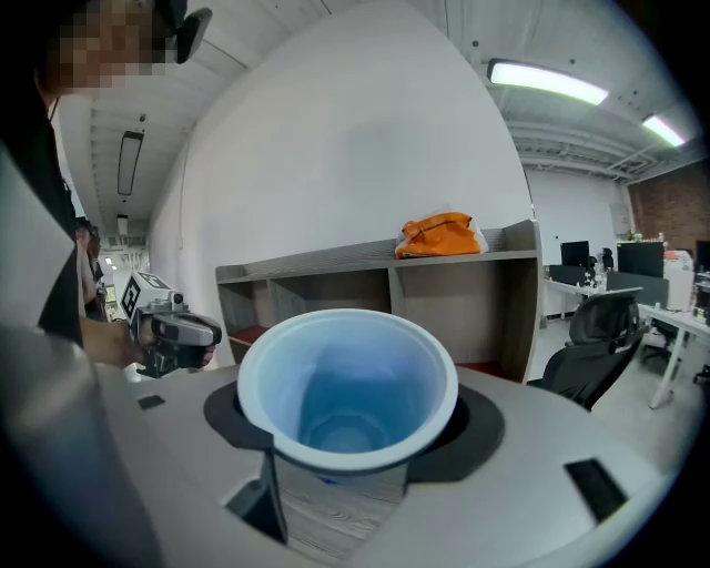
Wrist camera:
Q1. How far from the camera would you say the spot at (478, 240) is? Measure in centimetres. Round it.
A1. 25 centimetres

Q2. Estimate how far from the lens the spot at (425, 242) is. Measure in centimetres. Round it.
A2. 30 centimetres

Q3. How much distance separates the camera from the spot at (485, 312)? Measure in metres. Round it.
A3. 0.34 metres

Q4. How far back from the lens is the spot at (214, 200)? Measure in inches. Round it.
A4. 28 inches

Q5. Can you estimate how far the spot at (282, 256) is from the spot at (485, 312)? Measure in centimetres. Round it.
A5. 61 centimetres

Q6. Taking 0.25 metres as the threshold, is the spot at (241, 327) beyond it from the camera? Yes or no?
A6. yes

